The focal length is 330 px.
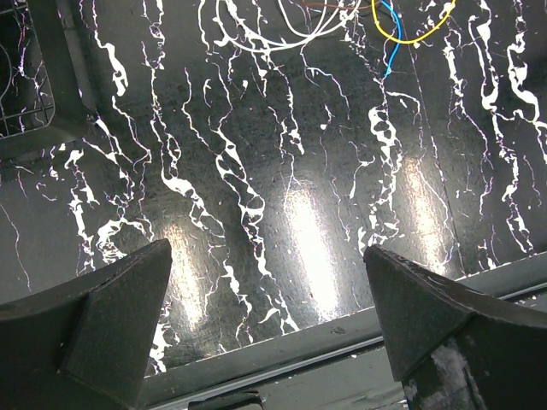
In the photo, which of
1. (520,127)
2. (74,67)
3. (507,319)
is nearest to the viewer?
(507,319)

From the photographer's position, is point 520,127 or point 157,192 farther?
point 520,127

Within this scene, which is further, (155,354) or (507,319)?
(155,354)

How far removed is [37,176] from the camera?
316 mm

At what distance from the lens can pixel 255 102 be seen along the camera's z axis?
0.34m

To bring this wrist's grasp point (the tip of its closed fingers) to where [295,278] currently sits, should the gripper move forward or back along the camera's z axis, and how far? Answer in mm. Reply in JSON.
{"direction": "forward", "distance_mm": 192}

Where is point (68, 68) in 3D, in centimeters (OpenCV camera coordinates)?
(-18.0, -12.2, 28.8)

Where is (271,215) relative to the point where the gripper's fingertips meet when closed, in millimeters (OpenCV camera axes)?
(-1, -12, 189)

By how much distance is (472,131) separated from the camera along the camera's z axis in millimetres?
359

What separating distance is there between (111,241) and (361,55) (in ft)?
1.04

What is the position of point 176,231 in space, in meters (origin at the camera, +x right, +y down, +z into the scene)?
(-0.097, 0.023, 0.329)

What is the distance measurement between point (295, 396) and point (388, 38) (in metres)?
0.39

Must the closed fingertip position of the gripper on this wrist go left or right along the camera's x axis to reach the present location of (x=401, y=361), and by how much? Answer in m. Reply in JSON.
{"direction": "right", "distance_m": 0.045}

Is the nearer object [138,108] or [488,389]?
[488,389]

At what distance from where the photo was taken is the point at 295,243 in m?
0.34

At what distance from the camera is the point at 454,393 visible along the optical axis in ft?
0.27

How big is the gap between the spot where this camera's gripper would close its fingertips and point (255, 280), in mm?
196

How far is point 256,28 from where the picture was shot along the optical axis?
1.104 ft

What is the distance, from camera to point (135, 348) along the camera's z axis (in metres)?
0.11

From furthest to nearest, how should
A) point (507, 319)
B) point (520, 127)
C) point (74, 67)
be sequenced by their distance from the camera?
point (520, 127) > point (74, 67) > point (507, 319)

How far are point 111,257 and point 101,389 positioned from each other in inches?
10.37

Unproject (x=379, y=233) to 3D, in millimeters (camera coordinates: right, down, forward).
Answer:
(110, 27, 349)

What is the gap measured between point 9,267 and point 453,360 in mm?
377

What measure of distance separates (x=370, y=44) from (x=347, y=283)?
251mm

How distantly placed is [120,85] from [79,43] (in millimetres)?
56

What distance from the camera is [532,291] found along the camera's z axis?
1.207ft

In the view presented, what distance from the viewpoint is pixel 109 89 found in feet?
1.06
